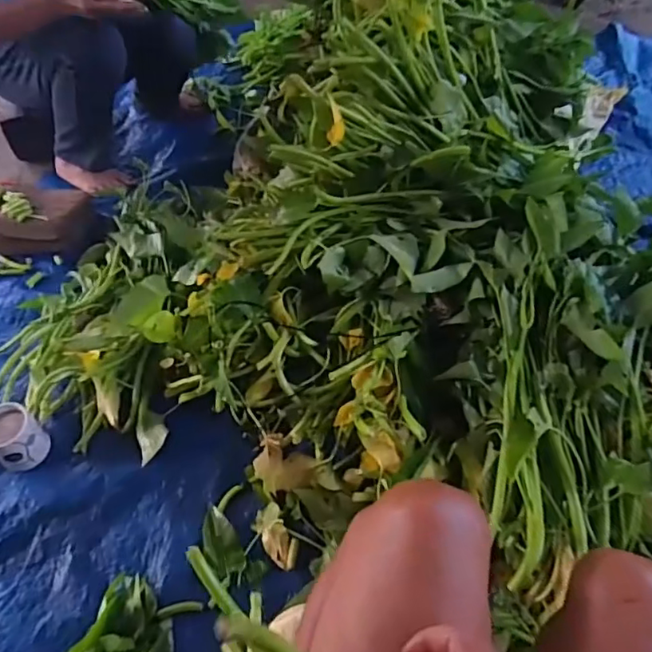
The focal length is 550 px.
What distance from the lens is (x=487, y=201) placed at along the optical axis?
0.939m

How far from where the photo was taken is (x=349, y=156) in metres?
0.953

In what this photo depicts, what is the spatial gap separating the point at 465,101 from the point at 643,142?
2.490ft

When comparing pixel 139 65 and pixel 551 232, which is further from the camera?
pixel 139 65

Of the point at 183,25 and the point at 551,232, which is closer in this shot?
the point at 551,232

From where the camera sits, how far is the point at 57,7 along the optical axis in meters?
1.043

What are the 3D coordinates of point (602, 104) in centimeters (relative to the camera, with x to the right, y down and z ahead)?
(79.5, -63.9, 153.7)

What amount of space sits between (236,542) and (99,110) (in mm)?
1010

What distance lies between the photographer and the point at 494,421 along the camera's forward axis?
2.631 feet

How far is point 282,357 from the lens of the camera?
0.906 meters

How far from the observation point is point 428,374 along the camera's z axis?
86.6 centimetres

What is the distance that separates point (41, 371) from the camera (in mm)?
1002

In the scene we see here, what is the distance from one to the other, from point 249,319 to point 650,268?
0.688 m

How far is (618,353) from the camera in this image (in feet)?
2.462

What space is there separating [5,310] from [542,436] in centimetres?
106.8

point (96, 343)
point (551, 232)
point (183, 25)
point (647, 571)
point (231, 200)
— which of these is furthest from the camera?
point (183, 25)

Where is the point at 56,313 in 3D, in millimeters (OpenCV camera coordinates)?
(-515, -25, 1044)

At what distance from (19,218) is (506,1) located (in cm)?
114.4

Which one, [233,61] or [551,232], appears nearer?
[551,232]

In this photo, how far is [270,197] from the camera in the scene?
3.473ft

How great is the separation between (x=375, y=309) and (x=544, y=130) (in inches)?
23.01

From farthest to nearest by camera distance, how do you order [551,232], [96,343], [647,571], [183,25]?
[183,25] > [96,343] > [551,232] > [647,571]

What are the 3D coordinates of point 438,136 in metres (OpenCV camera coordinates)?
(0.206, -0.347, 0.982)
